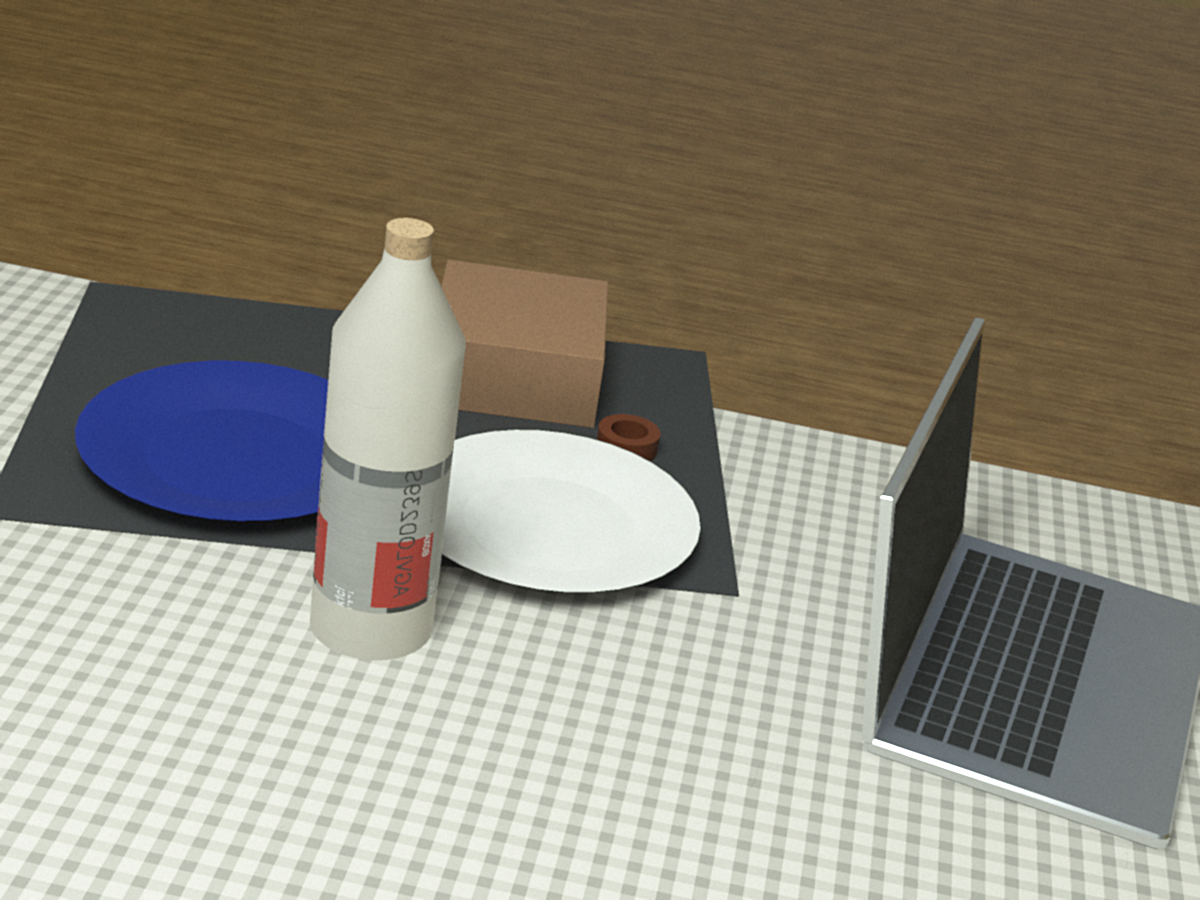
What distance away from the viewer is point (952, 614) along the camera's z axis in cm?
153.5

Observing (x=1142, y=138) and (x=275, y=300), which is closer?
(x=275, y=300)

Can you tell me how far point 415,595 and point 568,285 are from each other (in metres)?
0.498

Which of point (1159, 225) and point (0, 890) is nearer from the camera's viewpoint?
point (0, 890)

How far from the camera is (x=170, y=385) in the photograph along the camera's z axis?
65.55 inches

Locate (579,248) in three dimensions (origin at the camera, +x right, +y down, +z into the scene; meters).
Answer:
(-0.038, -0.375, 3.745)

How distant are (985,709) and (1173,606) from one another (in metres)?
0.244

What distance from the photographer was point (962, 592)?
156.4 cm

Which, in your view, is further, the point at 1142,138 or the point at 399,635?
the point at 1142,138

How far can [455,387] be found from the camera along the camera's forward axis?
4.358 feet

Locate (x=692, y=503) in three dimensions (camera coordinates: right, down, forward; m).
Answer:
(0.074, 0.043, 1.607)

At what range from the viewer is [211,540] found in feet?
4.935

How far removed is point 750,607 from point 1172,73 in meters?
4.062

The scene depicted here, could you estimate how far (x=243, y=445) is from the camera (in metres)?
1.619

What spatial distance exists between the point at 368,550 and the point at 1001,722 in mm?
462

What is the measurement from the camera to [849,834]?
1314mm

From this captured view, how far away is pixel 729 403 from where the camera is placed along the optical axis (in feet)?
10.816
